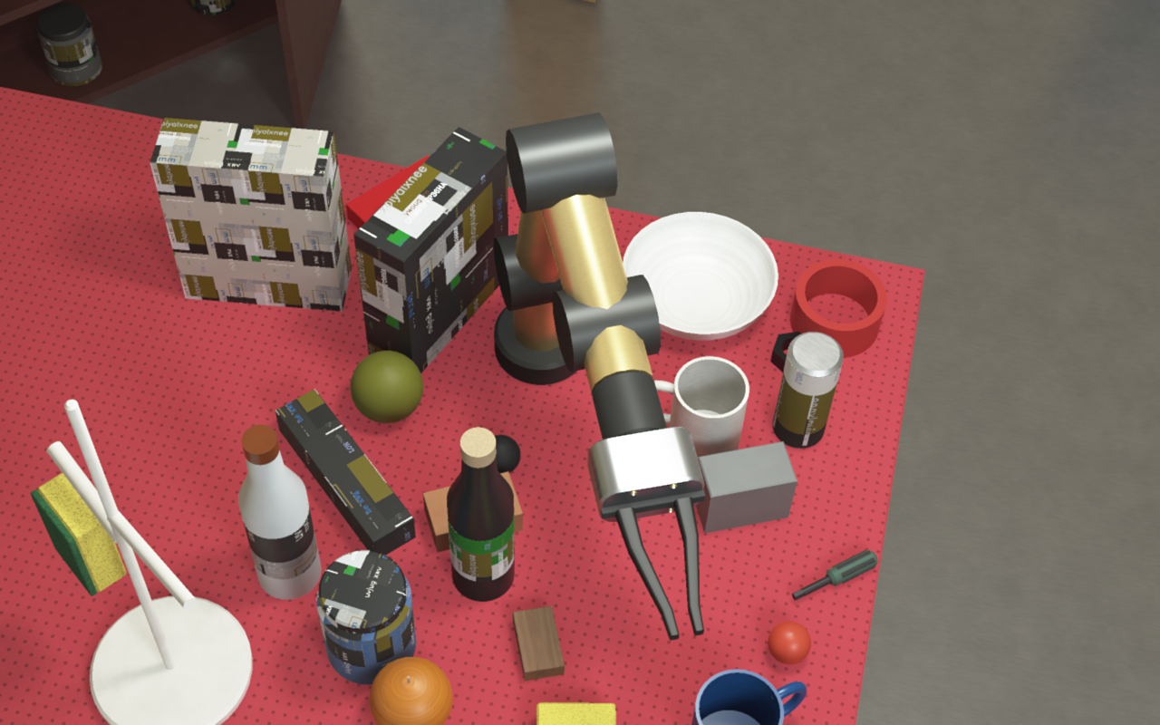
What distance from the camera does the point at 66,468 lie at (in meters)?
1.386

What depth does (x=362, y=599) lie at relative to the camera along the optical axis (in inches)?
58.75

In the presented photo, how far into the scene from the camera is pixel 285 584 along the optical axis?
1.594m

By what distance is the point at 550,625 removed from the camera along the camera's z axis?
1588mm

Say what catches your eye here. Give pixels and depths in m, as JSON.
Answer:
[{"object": "box", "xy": [433, 249], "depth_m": 1.652}, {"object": "bottle", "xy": [480, 521], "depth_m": 1.506}]

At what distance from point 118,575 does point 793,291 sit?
0.778m

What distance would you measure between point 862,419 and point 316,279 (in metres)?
0.579

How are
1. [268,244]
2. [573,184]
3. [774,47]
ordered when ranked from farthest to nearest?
[774,47]
[268,244]
[573,184]

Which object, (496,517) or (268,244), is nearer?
(496,517)

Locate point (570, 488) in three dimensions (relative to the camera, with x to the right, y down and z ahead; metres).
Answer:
(-0.009, 0.125, 1.697)

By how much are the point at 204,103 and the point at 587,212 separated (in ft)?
4.998

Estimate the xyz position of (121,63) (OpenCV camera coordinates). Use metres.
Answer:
(-0.761, -0.496, 2.852)

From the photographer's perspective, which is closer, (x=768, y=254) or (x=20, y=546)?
(x=20, y=546)

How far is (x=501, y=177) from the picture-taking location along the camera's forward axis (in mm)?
1709

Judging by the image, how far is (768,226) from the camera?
2707 millimetres

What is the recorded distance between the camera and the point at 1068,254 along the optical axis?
105.92 inches

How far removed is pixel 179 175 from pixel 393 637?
50.1cm

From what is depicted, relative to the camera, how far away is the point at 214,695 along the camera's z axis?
1.544 metres
